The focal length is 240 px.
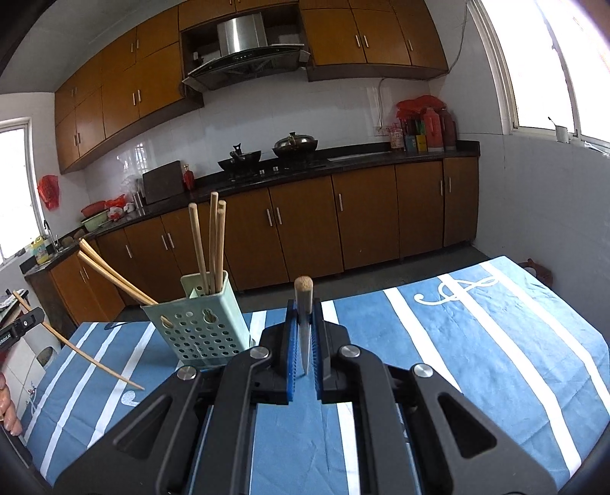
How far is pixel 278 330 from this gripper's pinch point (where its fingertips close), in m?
0.033

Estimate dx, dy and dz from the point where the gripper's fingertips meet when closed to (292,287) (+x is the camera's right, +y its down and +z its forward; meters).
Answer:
(-0.090, 0.253, 1.542)

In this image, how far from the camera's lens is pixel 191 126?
166.3cm

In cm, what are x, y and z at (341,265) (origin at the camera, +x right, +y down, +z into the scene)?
(25.3, 12.6, 161.2)

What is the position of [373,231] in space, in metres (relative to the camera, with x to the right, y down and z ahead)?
(0.454, -0.106, 1.521)

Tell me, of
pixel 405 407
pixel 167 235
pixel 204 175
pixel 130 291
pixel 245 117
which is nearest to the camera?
pixel 405 407

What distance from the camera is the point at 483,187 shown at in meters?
1.367

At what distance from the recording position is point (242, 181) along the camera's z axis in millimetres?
1455

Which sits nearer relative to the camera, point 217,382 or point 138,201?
point 217,382

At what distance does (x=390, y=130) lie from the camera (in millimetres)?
1719

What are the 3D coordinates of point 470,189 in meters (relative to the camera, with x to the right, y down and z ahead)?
(1.258, -0.439, 1.424)

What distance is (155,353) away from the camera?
36.3 cm

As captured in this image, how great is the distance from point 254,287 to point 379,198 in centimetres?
104.2

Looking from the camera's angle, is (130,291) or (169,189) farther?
(169,189)

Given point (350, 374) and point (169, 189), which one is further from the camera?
point (169, 189)

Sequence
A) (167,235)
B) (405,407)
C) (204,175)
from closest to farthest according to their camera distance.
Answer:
(405,407) → (167,235) → (204,175)

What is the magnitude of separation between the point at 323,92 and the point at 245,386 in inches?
81.30

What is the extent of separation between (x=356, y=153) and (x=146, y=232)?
1.757 m

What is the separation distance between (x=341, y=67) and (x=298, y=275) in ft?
5.056

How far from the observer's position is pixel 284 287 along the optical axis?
5.554 ft

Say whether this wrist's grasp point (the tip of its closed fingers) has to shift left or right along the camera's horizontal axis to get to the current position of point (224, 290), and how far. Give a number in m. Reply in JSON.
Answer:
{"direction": "left", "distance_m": 0.103}

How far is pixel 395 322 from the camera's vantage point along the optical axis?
36.7 centimetres

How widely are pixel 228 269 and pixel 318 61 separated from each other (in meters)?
1.571

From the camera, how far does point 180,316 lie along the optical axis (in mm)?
279

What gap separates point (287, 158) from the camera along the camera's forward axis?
5.080 ft

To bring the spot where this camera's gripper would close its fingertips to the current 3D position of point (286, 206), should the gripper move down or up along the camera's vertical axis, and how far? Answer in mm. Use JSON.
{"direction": "up", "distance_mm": 284}

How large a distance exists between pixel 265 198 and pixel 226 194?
24.7 centimetres
